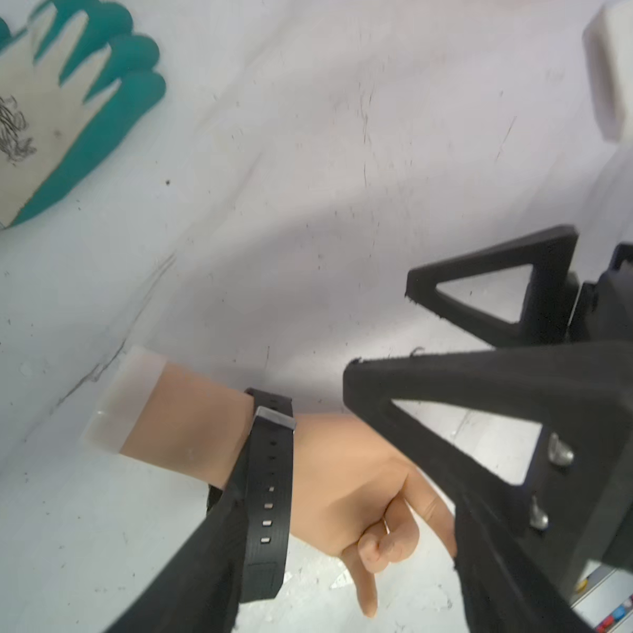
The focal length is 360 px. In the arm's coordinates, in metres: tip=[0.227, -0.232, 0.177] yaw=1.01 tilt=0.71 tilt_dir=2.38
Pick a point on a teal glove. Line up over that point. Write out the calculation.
Teal glove: at (40, 97)
Going straight down, the gripper lands at: (321, 454)
Error right in the image ≈ -0.190 m
Error up in the image ≈ 0.214 m
Image right, in the arm's axes = (cos(yaw), sin(yaw)) = (cos(1.01), sin(1.01)) = (0.532, 0.847)
Image up, in the arm's axes = (-sin(yaw), cos(yaw)) = (-0.847, 0.532)
Move = error right · image right + error up · image up = -0.190 · (0.532, 0.847) + 0.214 · (-0.847, 0.532) = (-0.282, -0.047) m
Target = tip + move = (0.227, -0.232) + (-0.282, -0.047) = (-0.055, -0.279) m
Length of the move = √((-0.282)² + (-0.047)²) = 0.286 m
Lined up before moving (within 0.02 m)? 0.286 ≥ 0.02, so no
